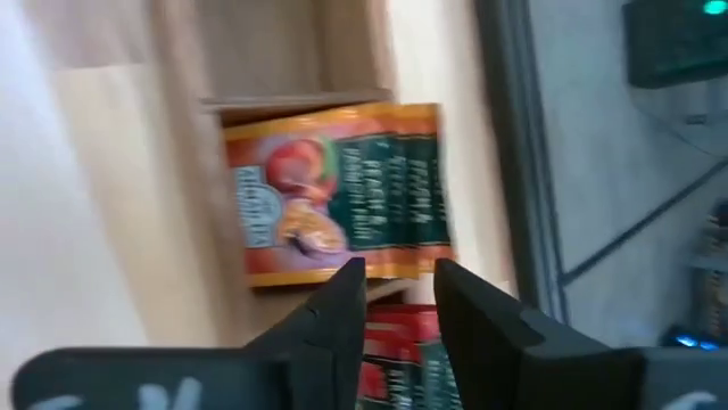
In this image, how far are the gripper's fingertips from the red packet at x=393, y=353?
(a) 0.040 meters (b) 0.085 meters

(a)

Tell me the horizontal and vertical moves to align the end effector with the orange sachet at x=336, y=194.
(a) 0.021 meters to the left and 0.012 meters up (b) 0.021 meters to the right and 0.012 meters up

(a)

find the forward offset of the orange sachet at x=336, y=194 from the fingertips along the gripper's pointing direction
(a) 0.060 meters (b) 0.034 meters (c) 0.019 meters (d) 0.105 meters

(b)

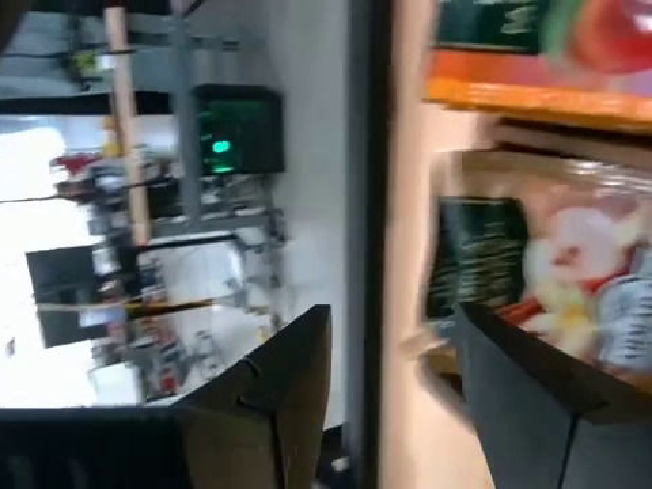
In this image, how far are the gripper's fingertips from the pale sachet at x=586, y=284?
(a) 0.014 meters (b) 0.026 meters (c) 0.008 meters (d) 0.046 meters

(d)

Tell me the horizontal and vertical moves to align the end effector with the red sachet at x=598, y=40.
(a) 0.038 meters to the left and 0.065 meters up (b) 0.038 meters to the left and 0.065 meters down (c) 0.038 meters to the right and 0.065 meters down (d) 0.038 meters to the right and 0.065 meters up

(d)

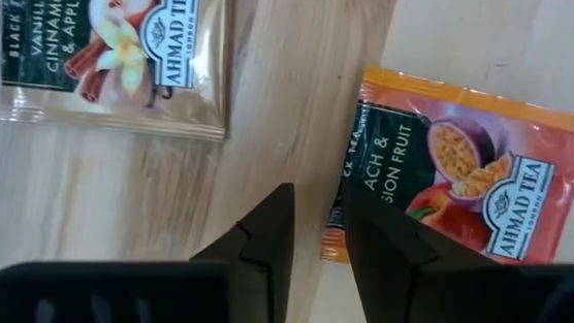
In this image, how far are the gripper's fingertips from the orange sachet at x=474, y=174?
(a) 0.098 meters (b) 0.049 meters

(b)

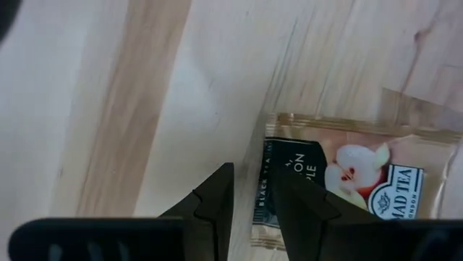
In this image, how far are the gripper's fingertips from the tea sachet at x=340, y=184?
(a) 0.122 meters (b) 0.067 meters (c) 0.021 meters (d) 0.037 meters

(d)

